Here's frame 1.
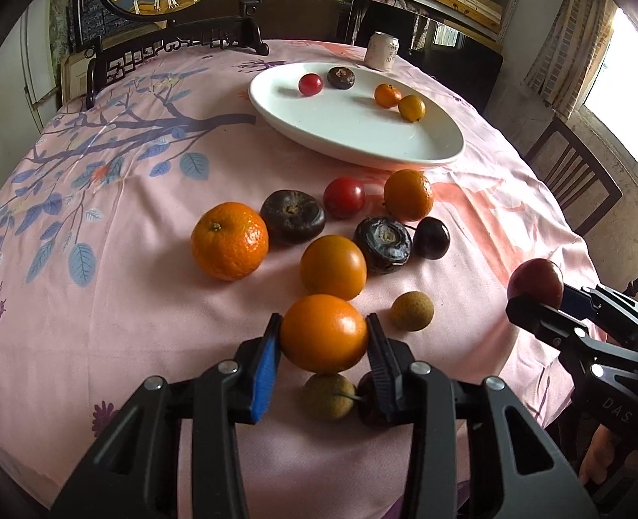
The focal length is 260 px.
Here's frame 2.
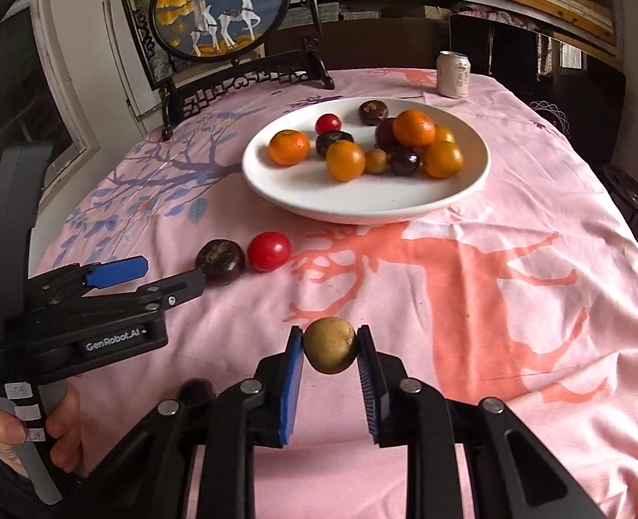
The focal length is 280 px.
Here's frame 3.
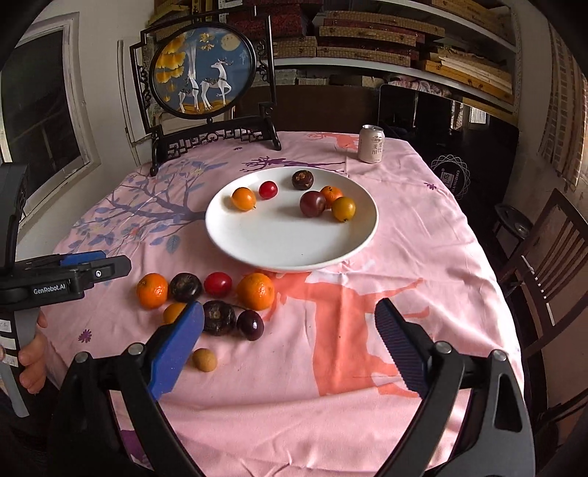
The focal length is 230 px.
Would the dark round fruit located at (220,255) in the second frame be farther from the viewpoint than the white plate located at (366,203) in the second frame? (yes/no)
No.

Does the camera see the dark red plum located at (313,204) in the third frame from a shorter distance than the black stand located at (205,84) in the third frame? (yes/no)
Yes.

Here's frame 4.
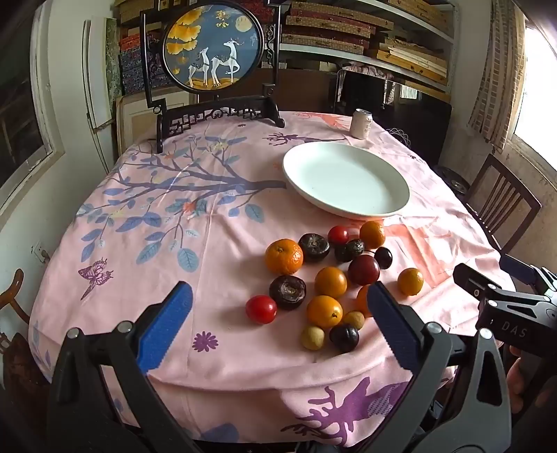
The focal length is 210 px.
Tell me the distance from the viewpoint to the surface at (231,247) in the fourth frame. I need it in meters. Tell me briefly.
Looks like 0.280 m.

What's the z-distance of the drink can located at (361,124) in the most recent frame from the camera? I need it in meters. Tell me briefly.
Looks like 0.577 m.

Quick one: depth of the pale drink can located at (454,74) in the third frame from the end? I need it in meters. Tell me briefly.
Estimated at 0.370 m.

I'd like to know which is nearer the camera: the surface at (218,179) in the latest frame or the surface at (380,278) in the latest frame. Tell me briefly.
It's the surface at (380,278) in the latest frame.

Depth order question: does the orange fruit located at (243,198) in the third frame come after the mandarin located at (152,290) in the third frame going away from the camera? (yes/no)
Yes.

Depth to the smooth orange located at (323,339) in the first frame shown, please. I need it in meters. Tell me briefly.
0.097 m.

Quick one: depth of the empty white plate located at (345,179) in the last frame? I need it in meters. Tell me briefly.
0.410 m or so.

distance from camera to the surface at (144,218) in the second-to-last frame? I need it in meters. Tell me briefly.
Maybe 0.385 m.

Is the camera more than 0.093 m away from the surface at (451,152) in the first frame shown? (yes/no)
Yes.

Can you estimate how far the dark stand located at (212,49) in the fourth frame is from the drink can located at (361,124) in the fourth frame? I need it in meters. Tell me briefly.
Around 0.493 m, point to point.

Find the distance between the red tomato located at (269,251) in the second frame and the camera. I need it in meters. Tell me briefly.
0.195 m, roughly.

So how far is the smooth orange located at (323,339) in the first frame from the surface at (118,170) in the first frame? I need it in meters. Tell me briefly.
My estimate is 0.238 m.

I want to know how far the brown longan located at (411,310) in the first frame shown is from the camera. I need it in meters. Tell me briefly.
0.136 m.

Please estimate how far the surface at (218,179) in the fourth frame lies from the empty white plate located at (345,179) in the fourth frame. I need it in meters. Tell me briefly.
Estimated: 0.248 m.

